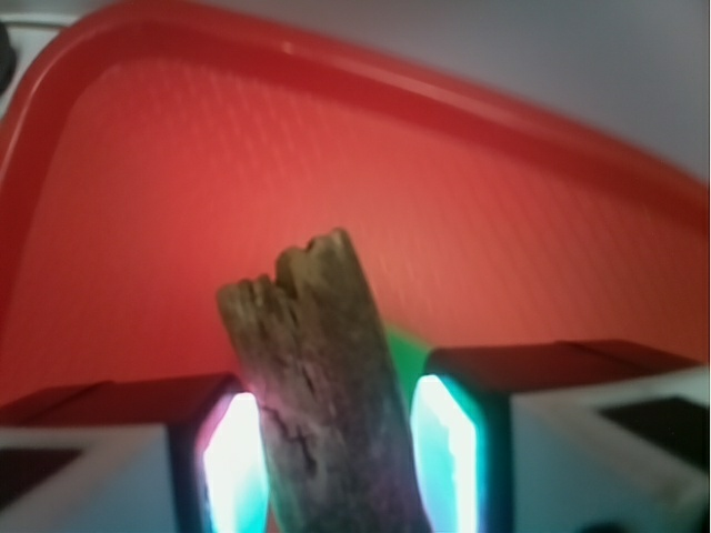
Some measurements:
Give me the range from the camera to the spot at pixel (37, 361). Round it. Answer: 0.14 m
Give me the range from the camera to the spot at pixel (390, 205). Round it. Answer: 0.15 m
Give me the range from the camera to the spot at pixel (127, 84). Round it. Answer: 0.15 m
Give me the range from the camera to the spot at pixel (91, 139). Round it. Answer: 0.15 m
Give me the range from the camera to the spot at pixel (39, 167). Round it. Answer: 0.14 m
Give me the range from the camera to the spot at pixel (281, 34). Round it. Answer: 0.14 m
